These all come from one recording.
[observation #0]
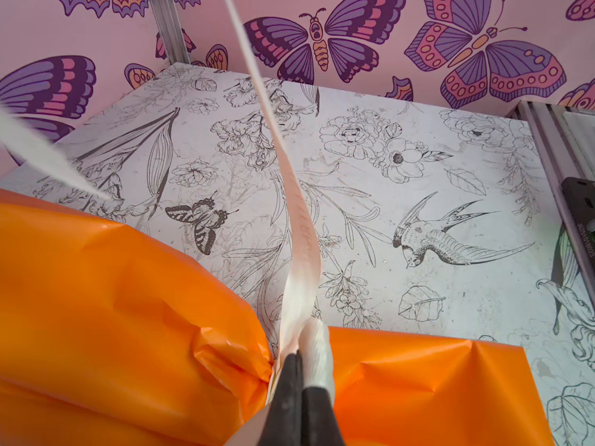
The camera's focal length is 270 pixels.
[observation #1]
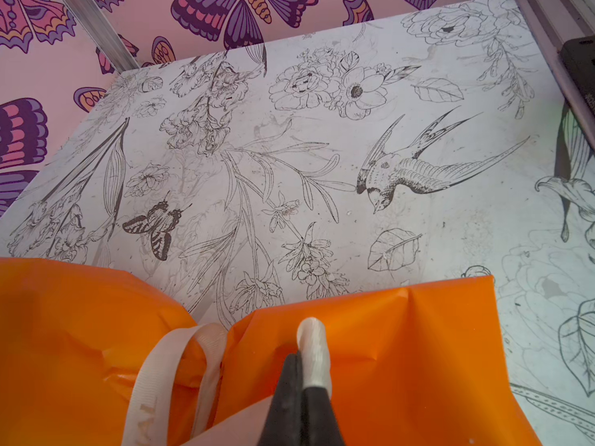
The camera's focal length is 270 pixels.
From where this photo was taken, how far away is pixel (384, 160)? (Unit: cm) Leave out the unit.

26.9

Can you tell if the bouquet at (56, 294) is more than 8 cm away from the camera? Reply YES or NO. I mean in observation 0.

YES.

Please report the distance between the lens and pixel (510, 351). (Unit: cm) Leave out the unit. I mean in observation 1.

16.6

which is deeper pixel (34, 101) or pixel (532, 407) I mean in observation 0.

pixel (34, 101)

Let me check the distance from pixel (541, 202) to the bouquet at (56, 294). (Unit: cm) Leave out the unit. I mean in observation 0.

48.8

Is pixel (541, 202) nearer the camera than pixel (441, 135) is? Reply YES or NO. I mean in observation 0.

YES.

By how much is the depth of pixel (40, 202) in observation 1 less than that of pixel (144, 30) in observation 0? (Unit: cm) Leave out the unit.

16.4

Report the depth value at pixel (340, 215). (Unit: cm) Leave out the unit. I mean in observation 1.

25.0

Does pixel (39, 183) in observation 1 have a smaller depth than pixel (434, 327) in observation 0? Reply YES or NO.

NO.

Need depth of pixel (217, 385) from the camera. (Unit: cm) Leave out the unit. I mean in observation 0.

15.8

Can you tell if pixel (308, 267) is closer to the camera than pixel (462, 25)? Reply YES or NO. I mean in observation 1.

YES.

